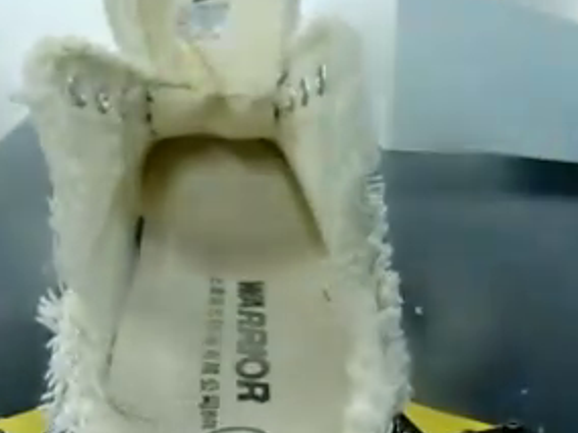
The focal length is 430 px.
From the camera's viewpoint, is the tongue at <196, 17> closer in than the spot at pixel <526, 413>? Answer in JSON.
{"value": false}
